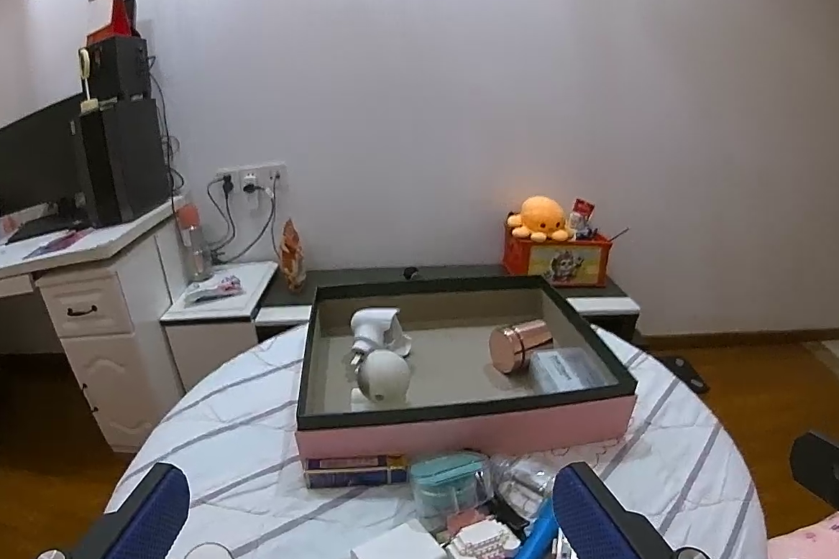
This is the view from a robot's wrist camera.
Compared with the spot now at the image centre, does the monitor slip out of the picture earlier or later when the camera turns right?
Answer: Earlier.
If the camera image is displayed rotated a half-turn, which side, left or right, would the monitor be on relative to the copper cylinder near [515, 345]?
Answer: Right.
